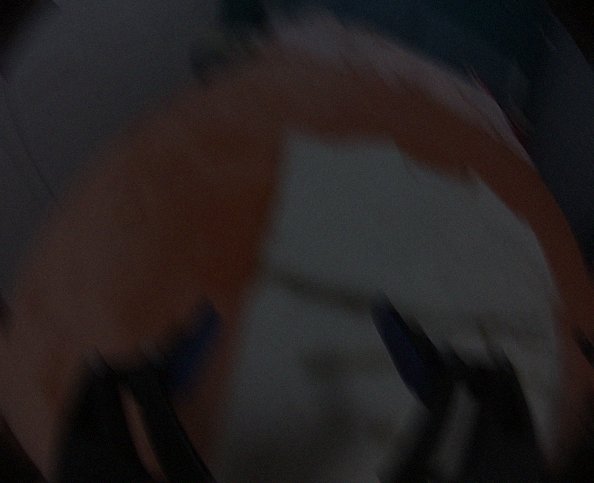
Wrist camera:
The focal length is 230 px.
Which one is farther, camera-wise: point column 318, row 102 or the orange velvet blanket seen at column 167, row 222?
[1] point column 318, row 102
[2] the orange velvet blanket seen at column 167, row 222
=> 1
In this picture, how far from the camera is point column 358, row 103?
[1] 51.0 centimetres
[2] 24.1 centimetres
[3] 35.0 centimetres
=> 1
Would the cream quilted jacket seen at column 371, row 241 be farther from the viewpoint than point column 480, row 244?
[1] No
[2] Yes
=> 1
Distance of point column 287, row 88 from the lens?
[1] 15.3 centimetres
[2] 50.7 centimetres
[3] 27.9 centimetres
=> 2
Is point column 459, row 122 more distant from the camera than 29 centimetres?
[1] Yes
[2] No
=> 1
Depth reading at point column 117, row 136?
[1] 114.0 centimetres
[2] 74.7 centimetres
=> 2
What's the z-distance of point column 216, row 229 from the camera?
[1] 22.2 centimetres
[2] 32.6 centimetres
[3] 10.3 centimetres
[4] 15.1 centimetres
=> 1
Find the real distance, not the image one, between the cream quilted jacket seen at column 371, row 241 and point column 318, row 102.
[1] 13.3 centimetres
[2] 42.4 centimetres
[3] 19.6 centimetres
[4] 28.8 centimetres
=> 2
